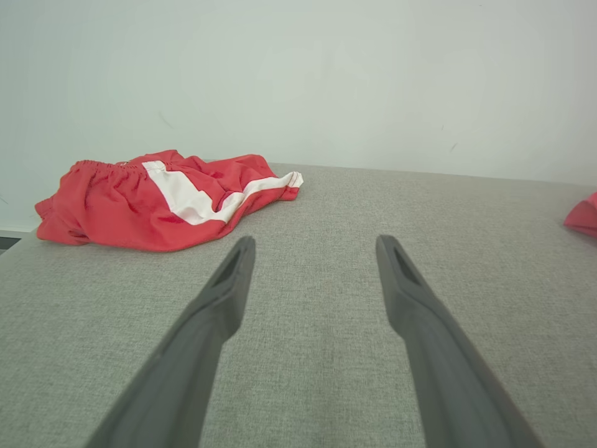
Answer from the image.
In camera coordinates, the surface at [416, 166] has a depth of 59.7cm.
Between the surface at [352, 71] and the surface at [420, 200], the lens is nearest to the surface at [420, 200].
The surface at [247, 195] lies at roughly 31.2cm from the camera.
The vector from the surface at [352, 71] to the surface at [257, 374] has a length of 50.2cm.
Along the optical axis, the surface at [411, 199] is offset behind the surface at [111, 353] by 15.4cm.
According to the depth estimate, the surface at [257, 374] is 18.3cm from the camera.
